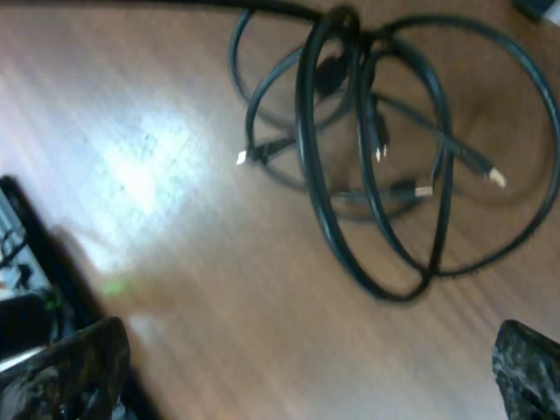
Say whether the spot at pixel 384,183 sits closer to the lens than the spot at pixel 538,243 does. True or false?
False
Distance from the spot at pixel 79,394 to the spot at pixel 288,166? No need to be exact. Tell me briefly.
25 centimetres or so.
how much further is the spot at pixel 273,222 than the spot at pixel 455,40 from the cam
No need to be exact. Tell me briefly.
8 centimetres.
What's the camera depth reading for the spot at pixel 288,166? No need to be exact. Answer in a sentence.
The camera is 32 centimetres from the spot at pixel 288,166.
